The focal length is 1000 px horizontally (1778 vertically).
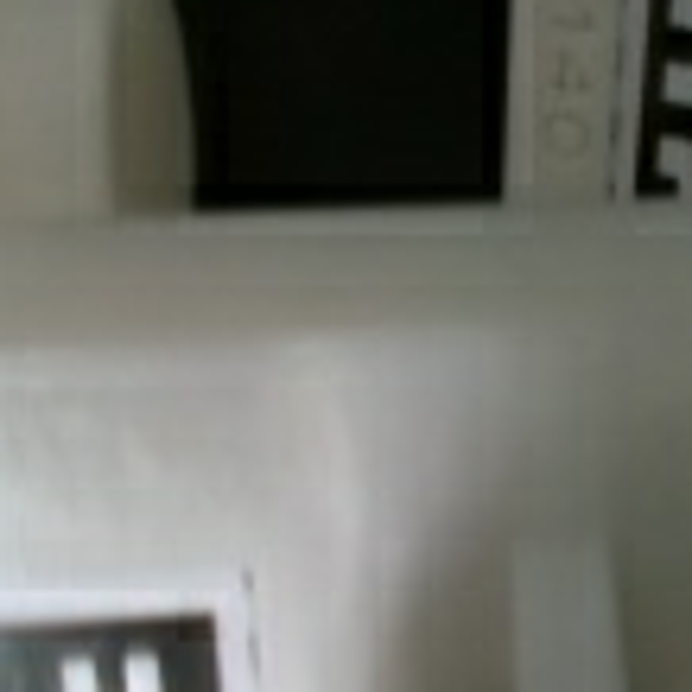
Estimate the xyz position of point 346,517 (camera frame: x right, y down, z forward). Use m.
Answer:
(0.000, 0.007, 0.075)

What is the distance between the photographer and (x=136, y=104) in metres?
0.105

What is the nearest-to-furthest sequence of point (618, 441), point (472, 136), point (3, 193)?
point (618, 441), point (3, 193), point (472, 136)

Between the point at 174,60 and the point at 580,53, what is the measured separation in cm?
4.5

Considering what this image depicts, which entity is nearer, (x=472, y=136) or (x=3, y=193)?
(x=3, y=193)

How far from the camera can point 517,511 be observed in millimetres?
73

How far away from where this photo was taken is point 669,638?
0.074 meters

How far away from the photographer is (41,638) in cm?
8.0

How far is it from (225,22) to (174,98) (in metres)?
0.020

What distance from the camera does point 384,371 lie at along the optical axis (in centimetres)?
7.2

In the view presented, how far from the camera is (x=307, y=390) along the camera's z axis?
73mm

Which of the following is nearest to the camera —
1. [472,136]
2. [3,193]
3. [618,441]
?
[618,441]

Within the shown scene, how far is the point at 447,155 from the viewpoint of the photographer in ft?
0.423

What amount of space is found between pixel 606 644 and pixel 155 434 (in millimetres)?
33

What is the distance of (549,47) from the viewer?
11.0 centimetres

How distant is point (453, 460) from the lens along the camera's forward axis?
73 mm

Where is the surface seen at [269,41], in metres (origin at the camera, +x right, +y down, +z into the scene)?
(-0.010, -0.022, 0.130)

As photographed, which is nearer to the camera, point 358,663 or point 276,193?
point 358,663

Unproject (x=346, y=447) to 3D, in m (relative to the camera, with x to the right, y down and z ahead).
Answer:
(0.000, 0.004, 0.074)

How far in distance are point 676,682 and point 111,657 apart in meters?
0.043

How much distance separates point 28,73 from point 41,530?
3.2 cm
